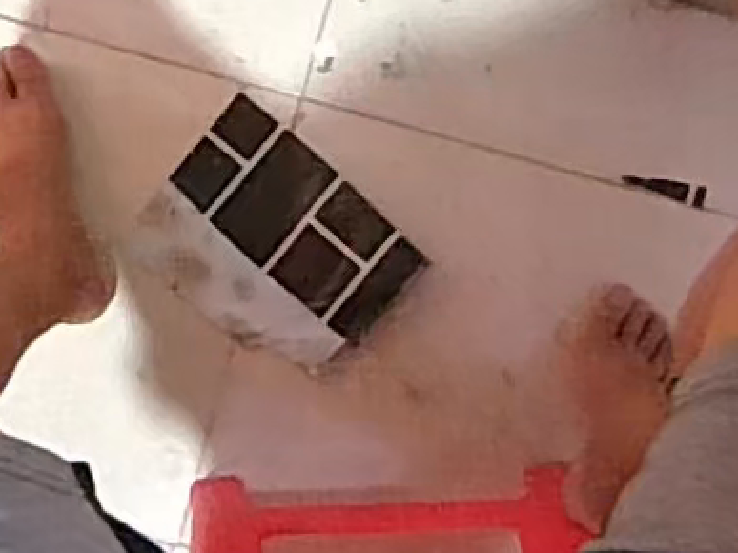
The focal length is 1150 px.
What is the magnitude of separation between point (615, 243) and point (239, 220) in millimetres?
316

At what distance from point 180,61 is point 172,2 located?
5.2 centimetres

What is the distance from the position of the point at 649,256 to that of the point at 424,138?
0.210 meters

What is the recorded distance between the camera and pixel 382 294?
0.978 m

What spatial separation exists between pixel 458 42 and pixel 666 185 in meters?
0.208

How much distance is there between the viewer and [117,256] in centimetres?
97.0

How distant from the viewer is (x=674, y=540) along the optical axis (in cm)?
48.3

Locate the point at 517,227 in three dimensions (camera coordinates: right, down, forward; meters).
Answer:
(0.122, -0.042, 0.978)

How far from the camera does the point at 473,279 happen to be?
97.9 centimetres

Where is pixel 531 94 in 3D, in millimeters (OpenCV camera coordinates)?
(134, -154, 975)

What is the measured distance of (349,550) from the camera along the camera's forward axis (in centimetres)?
98.6

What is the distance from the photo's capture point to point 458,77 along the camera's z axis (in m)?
0.974

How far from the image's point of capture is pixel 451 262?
3.210 ft

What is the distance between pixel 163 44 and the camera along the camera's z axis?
977mm

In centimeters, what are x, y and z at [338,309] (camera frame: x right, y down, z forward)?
(-2.8, 2.7, 97.5)

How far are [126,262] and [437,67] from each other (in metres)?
0.312

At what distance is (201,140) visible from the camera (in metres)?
0.978
